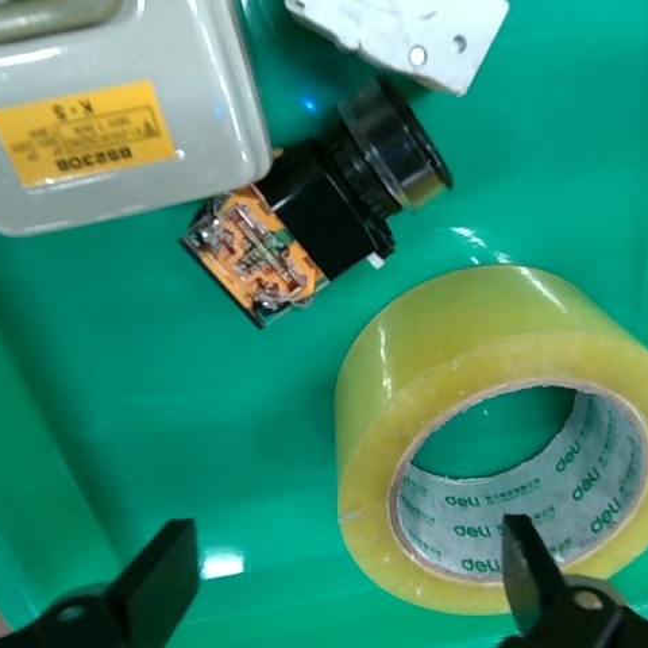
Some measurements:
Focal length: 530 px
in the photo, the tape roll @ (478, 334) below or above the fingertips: above
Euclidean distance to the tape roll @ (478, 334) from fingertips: 7.5 centimetres
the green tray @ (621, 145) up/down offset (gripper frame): up by 11.9 centimetres
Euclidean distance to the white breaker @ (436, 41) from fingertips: 13.6 centimetres
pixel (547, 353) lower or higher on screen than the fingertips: higher
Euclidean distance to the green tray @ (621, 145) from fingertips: 14.5 centimetres
